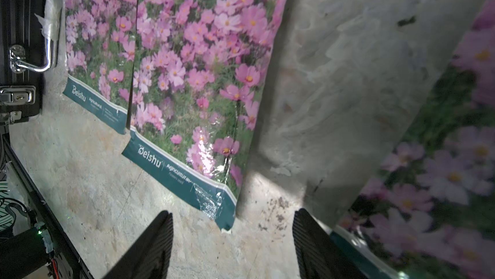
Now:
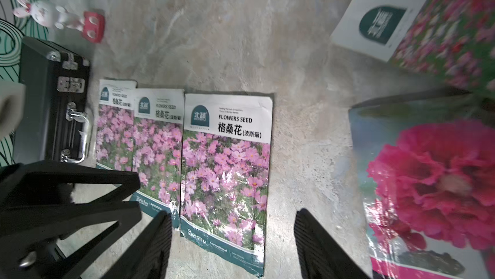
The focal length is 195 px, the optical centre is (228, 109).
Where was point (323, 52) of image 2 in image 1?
out of view
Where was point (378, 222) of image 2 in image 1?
out of view
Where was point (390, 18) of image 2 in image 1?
out of view
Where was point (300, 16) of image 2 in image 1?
out of view
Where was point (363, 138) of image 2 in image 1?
out of view
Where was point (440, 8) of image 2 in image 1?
out of view
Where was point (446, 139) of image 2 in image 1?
out of view
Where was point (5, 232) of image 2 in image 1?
out of view
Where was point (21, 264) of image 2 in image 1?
out of view
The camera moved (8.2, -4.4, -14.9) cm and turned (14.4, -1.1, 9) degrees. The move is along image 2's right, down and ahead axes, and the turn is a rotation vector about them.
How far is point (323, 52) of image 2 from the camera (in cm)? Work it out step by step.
In image 1: out of view, so can't triangulate
Estimated depth ≈ 16.5 cm
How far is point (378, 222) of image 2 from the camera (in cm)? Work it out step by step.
In image 1: out of view, so can't triangulate
Estimated depth ≈ 14.3 cm
